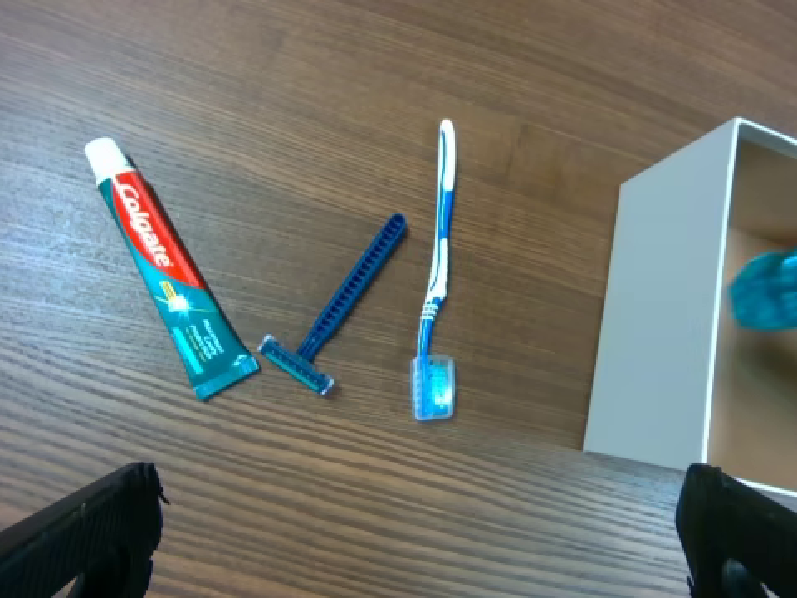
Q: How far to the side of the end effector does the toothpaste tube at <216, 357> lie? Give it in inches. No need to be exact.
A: Looks like 4 in to the left.
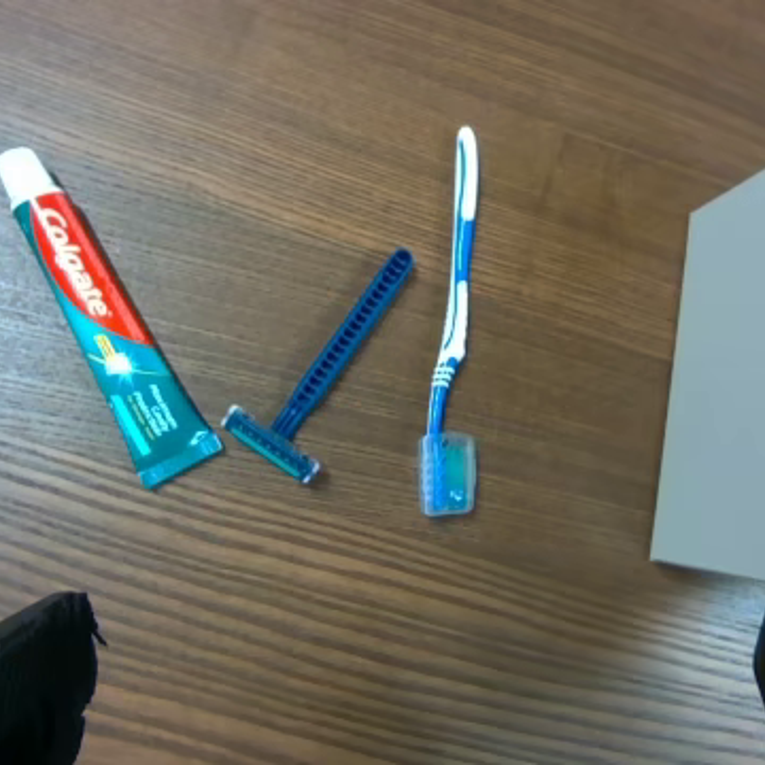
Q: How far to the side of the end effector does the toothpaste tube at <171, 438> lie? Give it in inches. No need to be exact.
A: Looks like 4 in to the left.
